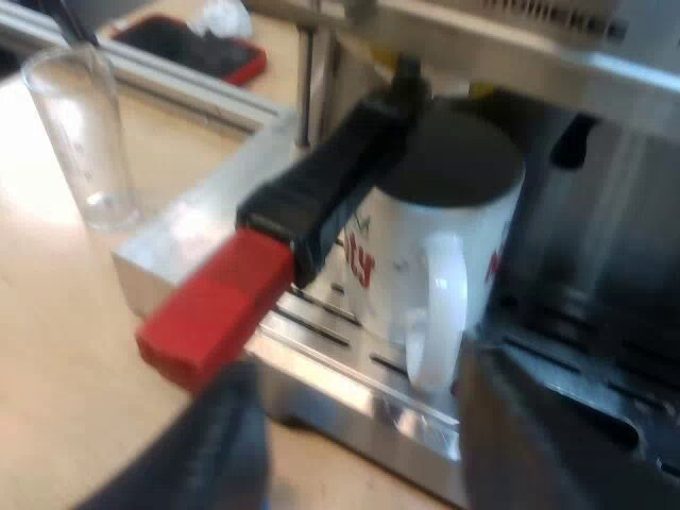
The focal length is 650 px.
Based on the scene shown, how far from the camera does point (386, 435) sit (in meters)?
0.315

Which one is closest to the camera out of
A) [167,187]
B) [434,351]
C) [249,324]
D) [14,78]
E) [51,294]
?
[249,324]

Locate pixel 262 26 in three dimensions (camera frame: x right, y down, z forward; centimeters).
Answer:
(-9.3, -25.9, 70.4)

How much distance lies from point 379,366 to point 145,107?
0.373m

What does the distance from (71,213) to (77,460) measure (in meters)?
0.205

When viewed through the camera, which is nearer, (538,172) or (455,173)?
(455,173)

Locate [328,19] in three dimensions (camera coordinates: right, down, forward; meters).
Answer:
(-0.007, -0.079, 0.209)

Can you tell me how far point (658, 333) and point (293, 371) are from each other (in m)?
0.197

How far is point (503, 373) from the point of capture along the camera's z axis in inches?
4.42

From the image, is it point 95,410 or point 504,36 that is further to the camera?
point 95,410

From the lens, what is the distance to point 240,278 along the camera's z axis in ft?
0.601

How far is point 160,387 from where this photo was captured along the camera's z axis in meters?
0.385

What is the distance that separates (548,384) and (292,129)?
27.0 centimetres

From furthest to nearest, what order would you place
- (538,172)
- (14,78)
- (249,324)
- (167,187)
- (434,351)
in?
(14,78)
(167,187)
(538,172)
(434,351)
(249,324)

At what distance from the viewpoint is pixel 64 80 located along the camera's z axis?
424mm

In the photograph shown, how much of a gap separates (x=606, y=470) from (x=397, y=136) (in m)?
0.170

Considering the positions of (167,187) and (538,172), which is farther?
(167,187)

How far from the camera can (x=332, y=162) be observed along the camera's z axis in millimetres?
214

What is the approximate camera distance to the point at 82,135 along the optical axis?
410 mm

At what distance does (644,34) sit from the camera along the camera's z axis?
0.552 ft

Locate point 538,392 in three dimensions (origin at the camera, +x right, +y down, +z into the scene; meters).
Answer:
(0.030, 0.020, 0.105)

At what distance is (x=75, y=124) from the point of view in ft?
1.320

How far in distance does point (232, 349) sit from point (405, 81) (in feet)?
0.425
